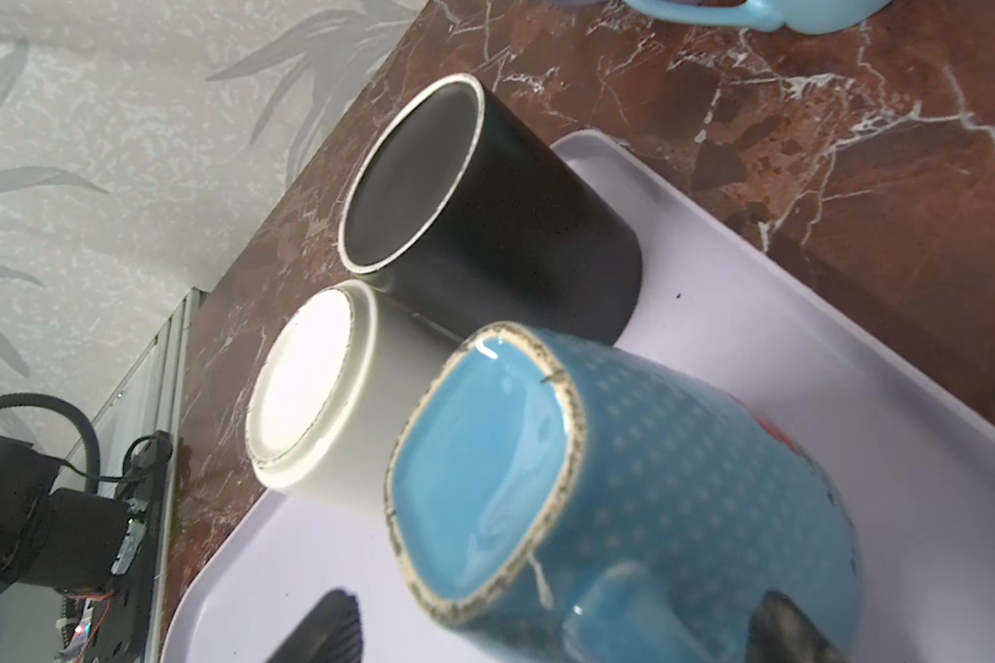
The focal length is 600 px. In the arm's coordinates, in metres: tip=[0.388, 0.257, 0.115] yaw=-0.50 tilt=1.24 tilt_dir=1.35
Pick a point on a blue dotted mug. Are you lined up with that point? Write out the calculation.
Blue dotted mug: pixel (683, 492)
Where the gripper would land if lowered vertically: (556, 622)
Error right in the image ~ 0.018 m
Error up in the image ~ 0.020 m
Image right, in the arm's axes = (cos(yaw), sin(yaw)) = (cos(-0.50), sin(-0.50)) = (0.878, -0.479)
Image up, in the arm's axes = (-sin(yaw), cos(yaw)) = (0.479, 0.878)
Move = error right * image right + error up * image up = 0.018 * (0.878, -0.479) + 0.020 * (0.479, 0.878) = (0.025, 0.009) m
Target = tip + move = (0.388, 0.257) + (0.025, 0.009) = (0.413, 0.266) m
Length of the move = sqrt(0.025**2 + 0.009**2) = 0.027 m
Lined up (within 0.02 m)? 0.027 >= 0.02, so no
